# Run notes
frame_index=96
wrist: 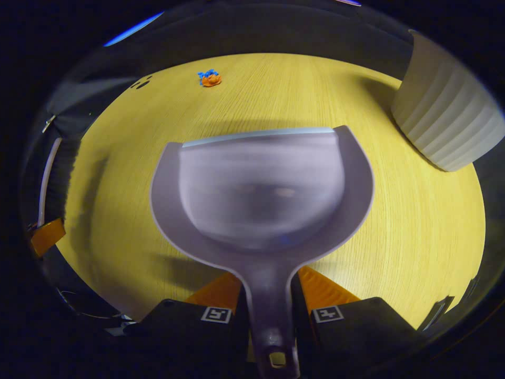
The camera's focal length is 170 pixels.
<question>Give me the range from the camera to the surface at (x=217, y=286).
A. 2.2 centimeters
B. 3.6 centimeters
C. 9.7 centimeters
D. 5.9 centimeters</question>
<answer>C. 9.7 centimeters</answer>
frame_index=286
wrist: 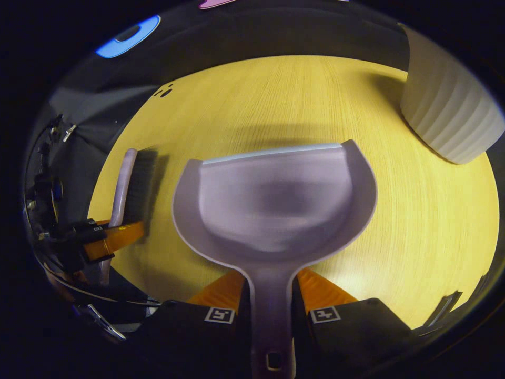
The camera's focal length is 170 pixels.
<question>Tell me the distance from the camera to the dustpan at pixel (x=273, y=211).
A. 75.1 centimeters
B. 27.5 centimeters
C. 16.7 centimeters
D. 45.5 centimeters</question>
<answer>C. 16.7 centimeters</answer>
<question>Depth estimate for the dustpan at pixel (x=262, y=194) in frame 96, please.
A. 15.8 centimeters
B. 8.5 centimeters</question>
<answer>A. 15.8 centimeters</answer>
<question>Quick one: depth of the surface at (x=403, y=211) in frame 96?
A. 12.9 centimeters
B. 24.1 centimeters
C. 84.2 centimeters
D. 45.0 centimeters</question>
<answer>A. 12.9 centimeters</answer>
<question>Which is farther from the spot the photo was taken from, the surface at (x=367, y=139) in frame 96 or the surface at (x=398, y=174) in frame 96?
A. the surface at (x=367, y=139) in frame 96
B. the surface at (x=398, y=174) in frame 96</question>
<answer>A. the surface at (x=367, y=139) in frame 96</answer>
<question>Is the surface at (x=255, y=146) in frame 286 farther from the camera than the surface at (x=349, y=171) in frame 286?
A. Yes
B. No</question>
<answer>A. Yes</answer>
